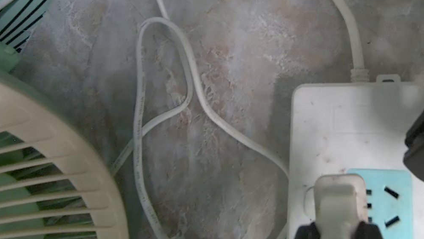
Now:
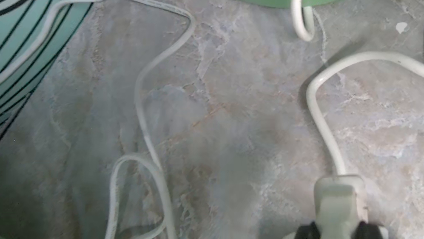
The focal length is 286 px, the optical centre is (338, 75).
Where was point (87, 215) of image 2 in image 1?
[115, 102]
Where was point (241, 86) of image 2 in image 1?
out of view
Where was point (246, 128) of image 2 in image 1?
[258, 7]
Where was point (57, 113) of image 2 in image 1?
[75, 18]
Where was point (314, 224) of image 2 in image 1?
on the gripper
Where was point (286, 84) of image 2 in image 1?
out of view
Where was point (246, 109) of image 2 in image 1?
out of view
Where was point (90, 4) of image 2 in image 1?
out of view
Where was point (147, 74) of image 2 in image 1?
out of view
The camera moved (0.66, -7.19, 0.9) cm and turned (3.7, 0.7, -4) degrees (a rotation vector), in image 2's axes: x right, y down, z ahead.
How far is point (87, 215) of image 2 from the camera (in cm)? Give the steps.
In image 1: (115, 102)
Lens distortion: small, but non-square pixels can throw off triangulation
Estimated depth ≈ 20.3 cm
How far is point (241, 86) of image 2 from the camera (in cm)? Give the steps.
In image 1: out of view, so can't triangulate
Estimated depth ≈ 21.2 cm
